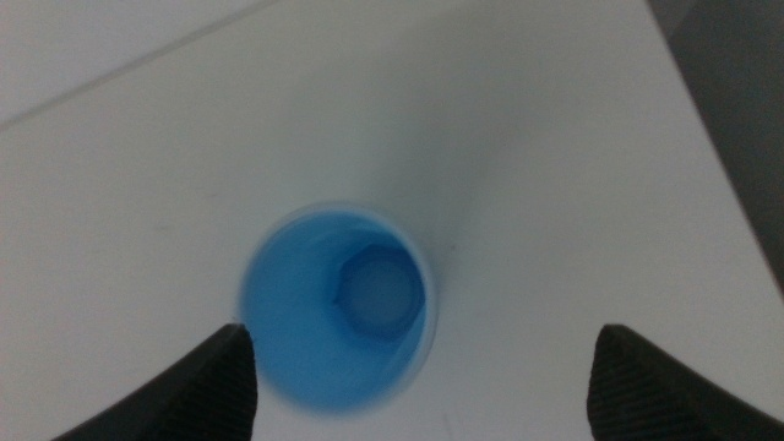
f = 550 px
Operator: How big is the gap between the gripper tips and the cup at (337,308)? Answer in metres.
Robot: About 0.140 metres.
